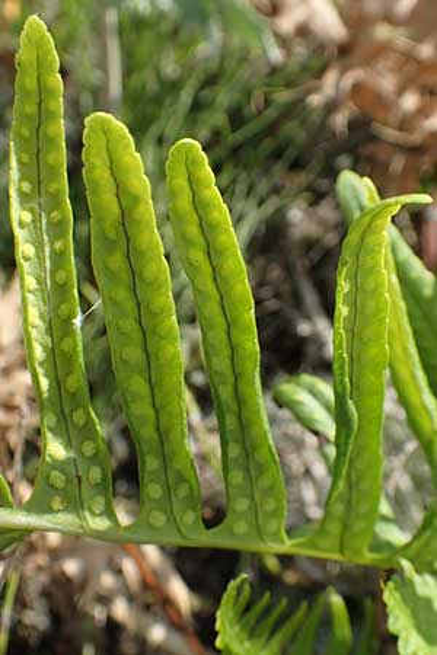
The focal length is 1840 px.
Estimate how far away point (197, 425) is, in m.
0.254
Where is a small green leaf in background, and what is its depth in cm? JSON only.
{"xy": [309, 402], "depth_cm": 21.2}
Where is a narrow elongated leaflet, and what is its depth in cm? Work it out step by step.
Location: (54, 291)
Edges: (28, 21), (85, 523)
Size in pixels = sqrt((85 - 28)**2 + (523 - 21)**2) = 505 px
Real size ~ 5.0 cm
Distance = focal length * real size / size in pixels = 1840 * 5.0 / 505 = 18.2 cm
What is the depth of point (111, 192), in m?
0.175
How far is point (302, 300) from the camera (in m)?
0.274
